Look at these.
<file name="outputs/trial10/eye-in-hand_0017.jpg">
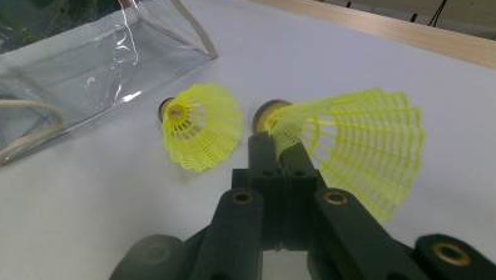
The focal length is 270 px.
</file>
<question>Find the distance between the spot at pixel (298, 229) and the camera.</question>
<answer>8 centimetres</answer>
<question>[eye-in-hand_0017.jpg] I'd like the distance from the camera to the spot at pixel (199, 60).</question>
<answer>33 centimetres</answer>
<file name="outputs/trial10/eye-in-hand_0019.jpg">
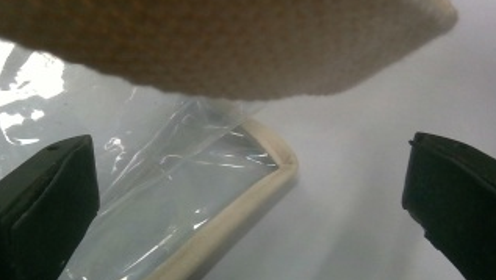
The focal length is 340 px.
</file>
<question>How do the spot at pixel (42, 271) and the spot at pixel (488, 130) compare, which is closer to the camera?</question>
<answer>the spot at pixel (42, 271)</answer>
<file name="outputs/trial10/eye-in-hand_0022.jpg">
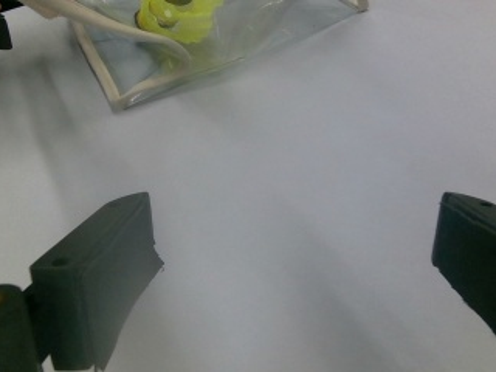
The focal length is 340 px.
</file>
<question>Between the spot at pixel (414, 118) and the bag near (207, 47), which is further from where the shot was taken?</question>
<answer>the bag near (207, 47)</answer>
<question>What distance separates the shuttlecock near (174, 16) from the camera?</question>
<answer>28 centimetres</answer>
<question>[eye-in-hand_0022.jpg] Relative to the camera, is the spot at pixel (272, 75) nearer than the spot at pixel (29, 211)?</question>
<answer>no</answer>
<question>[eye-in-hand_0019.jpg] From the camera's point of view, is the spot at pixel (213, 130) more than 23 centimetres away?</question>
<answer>no</answer>
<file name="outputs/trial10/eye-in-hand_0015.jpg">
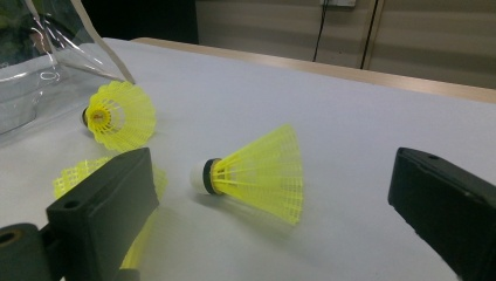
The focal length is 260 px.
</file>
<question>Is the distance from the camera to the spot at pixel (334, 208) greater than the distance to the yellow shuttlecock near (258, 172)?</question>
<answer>yes</answer>
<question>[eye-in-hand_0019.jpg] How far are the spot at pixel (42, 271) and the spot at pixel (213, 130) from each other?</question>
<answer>12 centimetres</answer>
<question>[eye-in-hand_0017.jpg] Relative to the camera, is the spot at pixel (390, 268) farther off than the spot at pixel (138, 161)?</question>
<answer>no</answer>
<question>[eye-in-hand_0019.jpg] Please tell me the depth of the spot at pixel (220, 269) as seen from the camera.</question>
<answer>14 centimetres</answer>
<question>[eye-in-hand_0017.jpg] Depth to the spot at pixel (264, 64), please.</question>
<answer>31 centimetres</answer>
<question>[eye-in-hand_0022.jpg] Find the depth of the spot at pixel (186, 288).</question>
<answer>18 centimetres</answer>
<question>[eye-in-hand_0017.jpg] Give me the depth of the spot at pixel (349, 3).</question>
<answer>136 centimetres</answer>
